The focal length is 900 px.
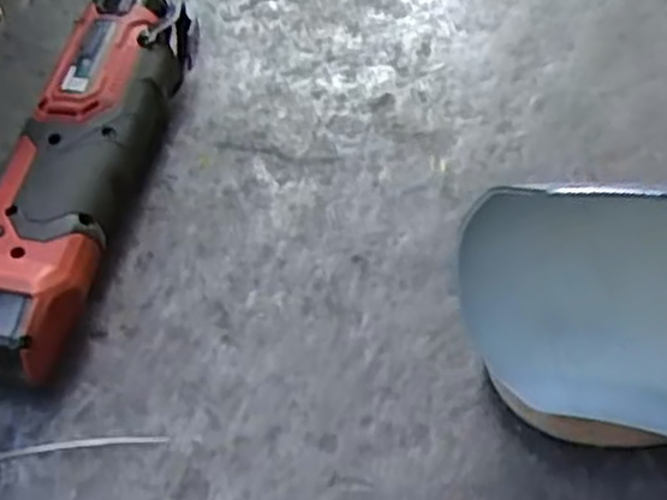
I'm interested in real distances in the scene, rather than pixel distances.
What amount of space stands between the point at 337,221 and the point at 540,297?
0.447 ft

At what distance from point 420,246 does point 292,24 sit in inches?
6.98

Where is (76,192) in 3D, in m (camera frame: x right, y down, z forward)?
(-0.118, -0.026, 0.417)

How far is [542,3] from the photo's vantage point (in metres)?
0.58

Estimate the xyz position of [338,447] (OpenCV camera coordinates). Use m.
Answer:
(0.002, 0.086, 0.397)

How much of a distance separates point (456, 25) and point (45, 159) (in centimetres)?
26.7

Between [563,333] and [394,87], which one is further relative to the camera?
[394,87]

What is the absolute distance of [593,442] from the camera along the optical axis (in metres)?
0.40

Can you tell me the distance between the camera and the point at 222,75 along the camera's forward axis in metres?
0.52

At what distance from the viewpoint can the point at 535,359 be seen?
0.37 meters

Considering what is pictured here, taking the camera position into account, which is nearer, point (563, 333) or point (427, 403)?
point (563, 333)

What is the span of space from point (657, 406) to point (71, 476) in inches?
9.53

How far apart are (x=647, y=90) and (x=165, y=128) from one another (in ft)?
0.94

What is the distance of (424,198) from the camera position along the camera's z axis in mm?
478

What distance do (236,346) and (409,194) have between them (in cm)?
12.7

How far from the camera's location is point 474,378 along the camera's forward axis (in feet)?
1.38

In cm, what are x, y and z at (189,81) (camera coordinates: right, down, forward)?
(-8.2, -9.6, 51.5)

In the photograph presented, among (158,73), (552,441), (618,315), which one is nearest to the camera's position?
(618,315)

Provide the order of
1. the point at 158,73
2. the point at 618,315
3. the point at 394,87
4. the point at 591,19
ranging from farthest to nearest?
1. the point at 591,19
2. the point at 394,87
3. the point at 158,73
4. the point at 618,315

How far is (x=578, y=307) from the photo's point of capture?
14.12 inches

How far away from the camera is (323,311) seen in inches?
17.20

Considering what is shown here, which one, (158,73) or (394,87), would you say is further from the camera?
(394,87)

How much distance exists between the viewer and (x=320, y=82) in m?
0.52
